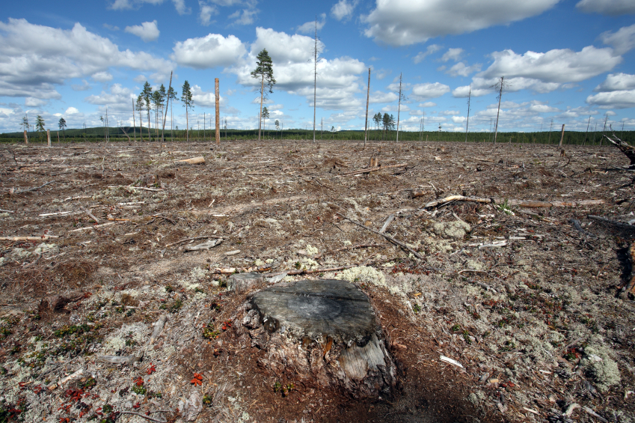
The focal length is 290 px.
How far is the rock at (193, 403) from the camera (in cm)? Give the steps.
Endpoints: (199, 392), (182, 417)
True span ≈ 34.5 cm
Span in the image = √((199 - 182)² + (417 - 392)²) = 30 px
Depth = focal length · true span / span in the image = 290 · 34.5 / 30 = 333.5 cm
